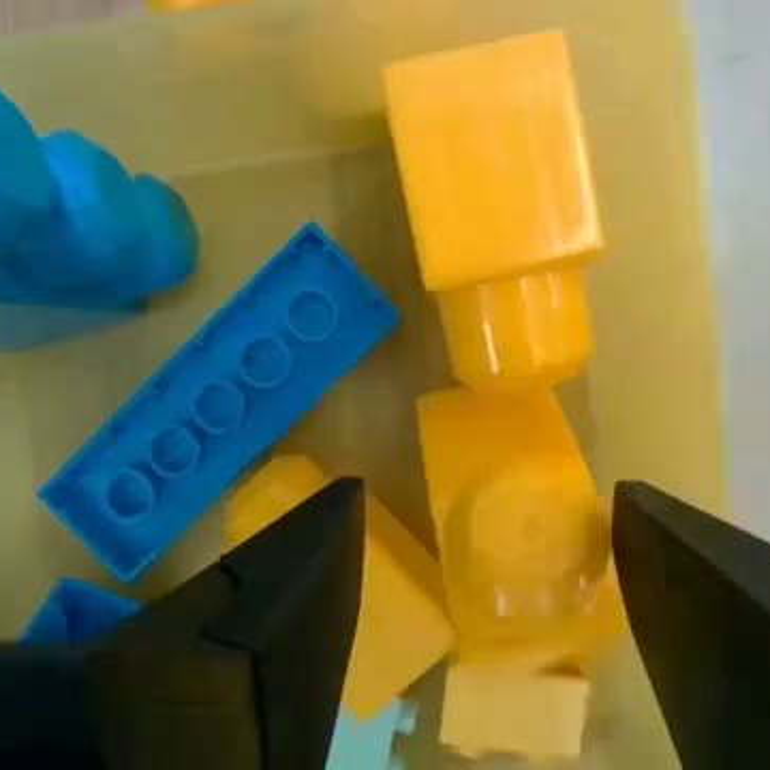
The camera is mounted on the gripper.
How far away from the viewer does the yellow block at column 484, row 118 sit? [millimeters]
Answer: Somewhere near 115 millimeters.
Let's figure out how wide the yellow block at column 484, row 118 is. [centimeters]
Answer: Looks like 3.0 centimeters.
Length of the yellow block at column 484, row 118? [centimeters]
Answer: Estimated 5.7 centimeters.
